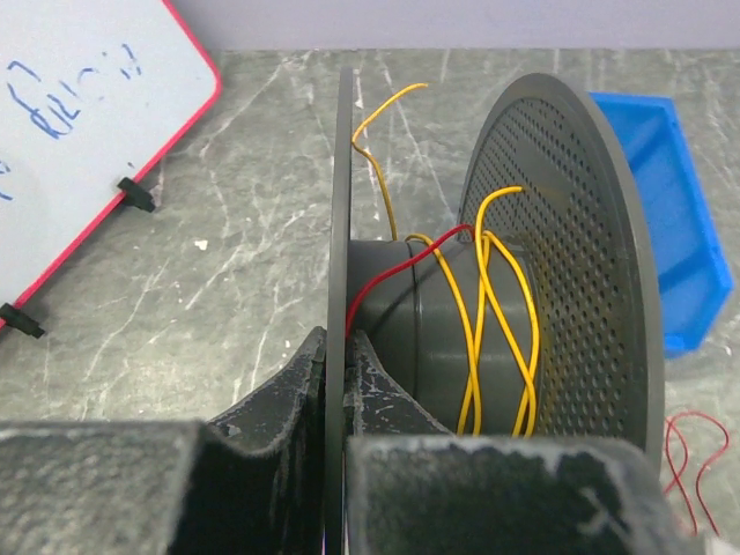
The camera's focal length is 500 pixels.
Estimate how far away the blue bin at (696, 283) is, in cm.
46.8
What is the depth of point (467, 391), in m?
0.154
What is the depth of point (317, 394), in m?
0.096
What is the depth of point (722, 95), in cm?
65.4
